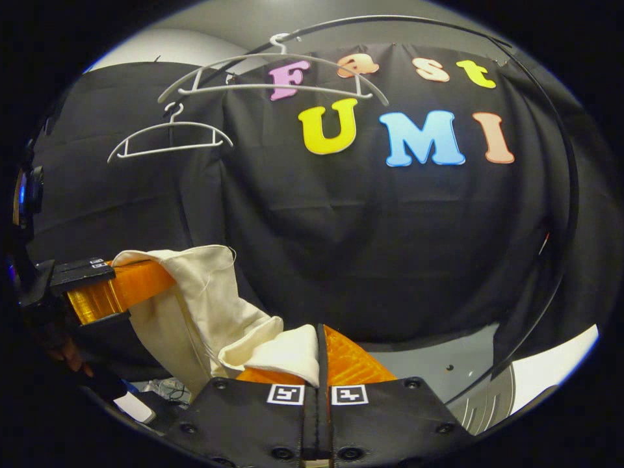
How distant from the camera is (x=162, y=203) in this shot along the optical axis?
84.9 centimetres

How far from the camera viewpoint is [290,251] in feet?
3.458

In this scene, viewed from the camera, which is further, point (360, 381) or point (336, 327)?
point (336, 327)

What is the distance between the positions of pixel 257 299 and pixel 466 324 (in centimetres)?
124.4

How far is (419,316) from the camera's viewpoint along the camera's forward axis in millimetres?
860

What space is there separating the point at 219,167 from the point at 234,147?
196 millimetres

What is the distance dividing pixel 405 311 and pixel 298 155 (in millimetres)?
1013

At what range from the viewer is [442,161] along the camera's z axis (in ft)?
2.309

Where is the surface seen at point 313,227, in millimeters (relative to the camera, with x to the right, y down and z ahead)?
(8, -33, 976)

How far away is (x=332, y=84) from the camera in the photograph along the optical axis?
80.3 centimetres

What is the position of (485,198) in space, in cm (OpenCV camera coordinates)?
(74.6, -18.1, 65.5)

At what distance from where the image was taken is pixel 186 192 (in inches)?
38.04

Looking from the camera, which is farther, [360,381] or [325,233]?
[325,233]

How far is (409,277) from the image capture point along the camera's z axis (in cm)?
84.7

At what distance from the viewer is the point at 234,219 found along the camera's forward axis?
1140mm

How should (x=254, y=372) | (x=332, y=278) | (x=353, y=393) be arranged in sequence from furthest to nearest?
(x=332, y=278) > (x=254, y=372) > (x=353, y=393)

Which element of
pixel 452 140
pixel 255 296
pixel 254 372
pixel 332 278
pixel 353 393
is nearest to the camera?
pixel 353 393

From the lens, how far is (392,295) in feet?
2.937

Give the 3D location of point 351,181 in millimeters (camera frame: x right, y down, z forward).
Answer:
(173, -262, 865)

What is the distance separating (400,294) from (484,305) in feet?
1.633

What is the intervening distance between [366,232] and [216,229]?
87.1 centimetres

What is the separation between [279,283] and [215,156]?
97.2cm
